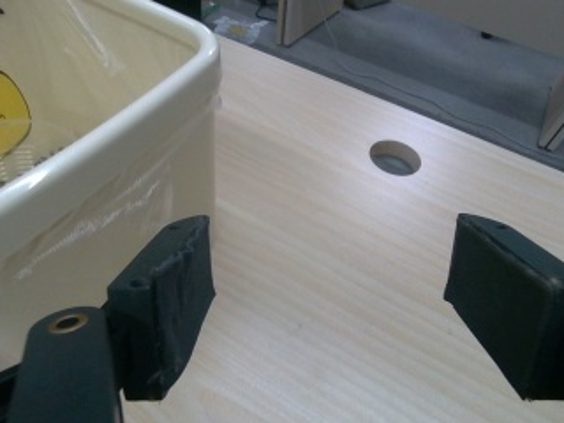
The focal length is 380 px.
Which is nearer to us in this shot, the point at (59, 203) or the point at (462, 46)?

the point at (59, 203)

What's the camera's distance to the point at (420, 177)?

~13.6 inches

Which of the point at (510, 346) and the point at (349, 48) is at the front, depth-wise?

the point at (510, 346)

